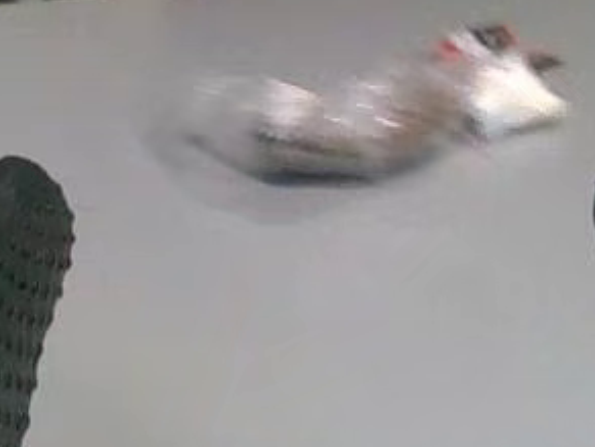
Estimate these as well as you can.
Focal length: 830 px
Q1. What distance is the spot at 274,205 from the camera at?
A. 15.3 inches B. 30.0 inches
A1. A. 15.3 inches

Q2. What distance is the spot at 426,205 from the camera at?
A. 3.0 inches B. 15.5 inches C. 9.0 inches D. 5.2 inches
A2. B. 15.5 inches

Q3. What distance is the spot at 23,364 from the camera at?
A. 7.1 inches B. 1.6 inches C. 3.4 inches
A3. C. 3.4 inches

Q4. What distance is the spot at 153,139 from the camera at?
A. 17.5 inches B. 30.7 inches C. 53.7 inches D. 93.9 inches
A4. A. 17.5 inches

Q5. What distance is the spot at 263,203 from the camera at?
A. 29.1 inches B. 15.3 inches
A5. B. 15.3 inches

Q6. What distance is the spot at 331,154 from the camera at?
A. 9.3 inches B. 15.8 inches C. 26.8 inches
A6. B. 15.8 inches

